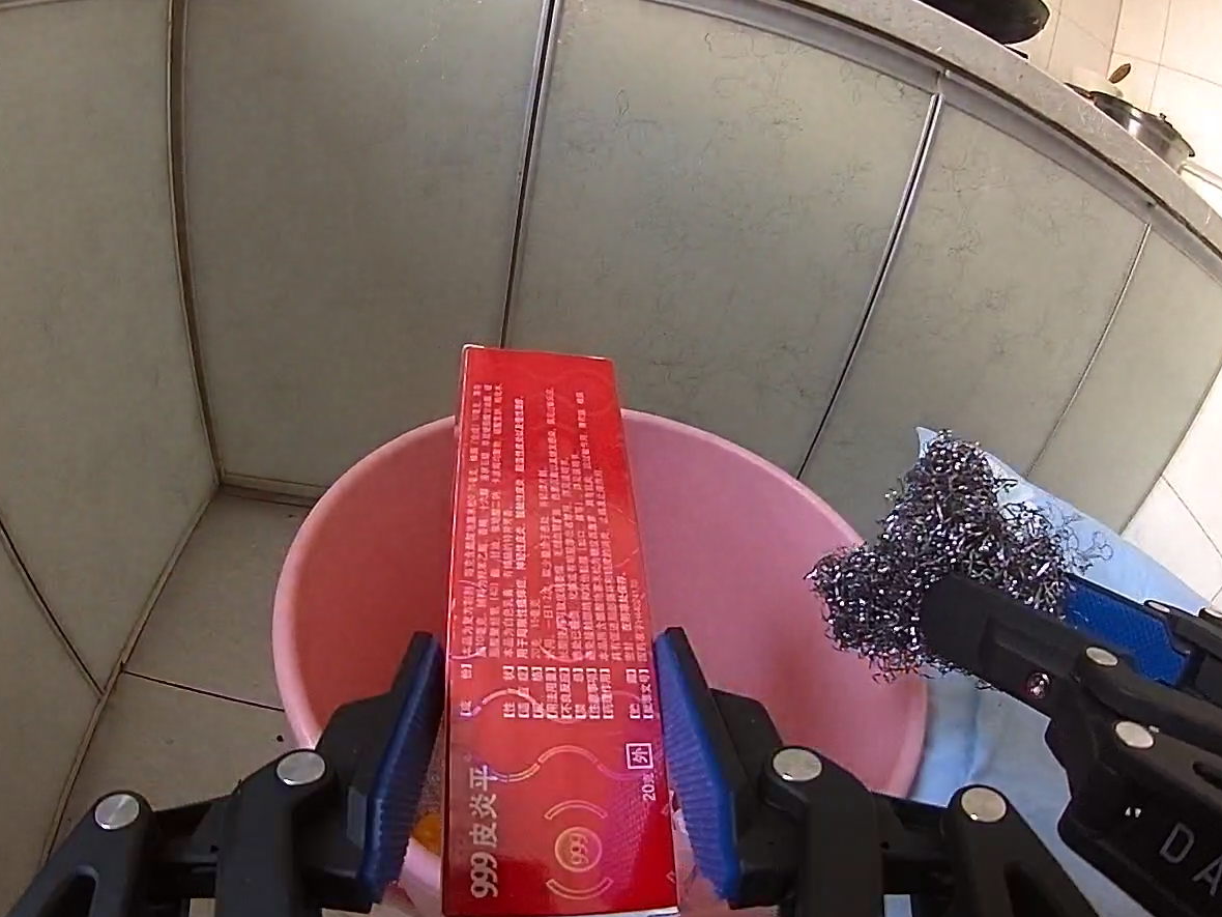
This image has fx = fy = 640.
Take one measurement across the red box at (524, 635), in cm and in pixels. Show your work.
Actual size ≈ 3.9 cm
Opposite edges: (447, 634), (649, 638)
Apparent size = √((649 - 447)² + (638 - 634)²) = 202 px
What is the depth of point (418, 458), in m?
0.254
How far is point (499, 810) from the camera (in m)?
0.099
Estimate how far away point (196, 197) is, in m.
0.562
